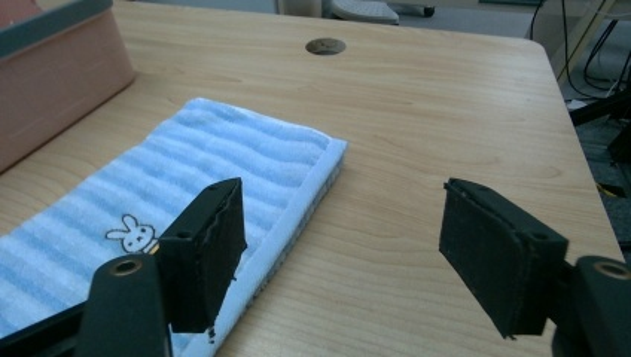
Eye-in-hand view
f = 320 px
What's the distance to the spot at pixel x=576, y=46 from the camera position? 1152 millimetres
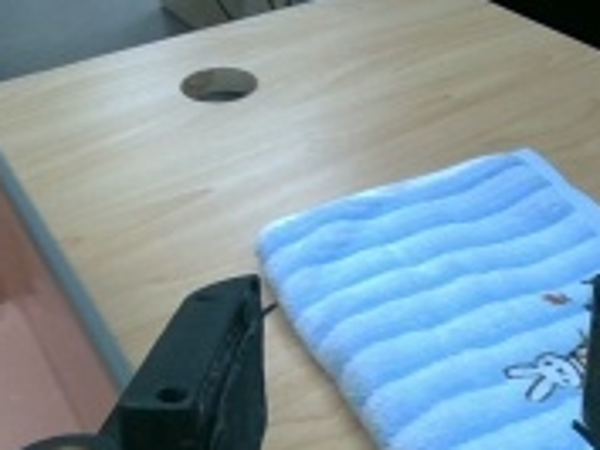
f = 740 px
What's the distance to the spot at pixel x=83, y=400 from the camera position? 240 millimetres
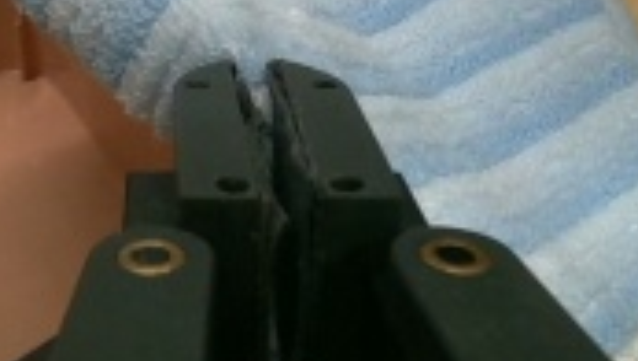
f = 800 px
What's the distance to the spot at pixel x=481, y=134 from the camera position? 178 millimetres
